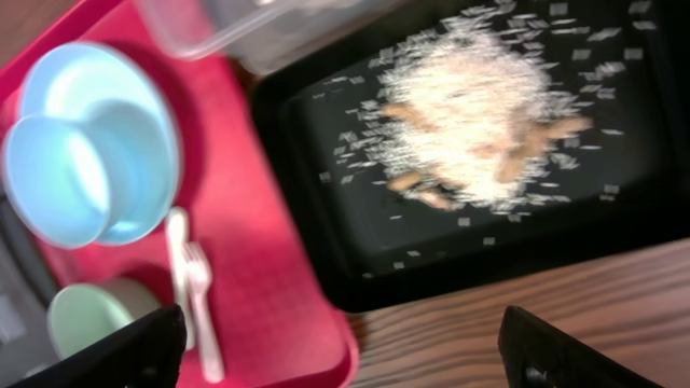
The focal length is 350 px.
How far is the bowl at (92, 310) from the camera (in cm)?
35.3
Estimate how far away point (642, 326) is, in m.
0.247
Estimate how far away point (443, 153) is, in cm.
25.3
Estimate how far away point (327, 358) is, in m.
0.323
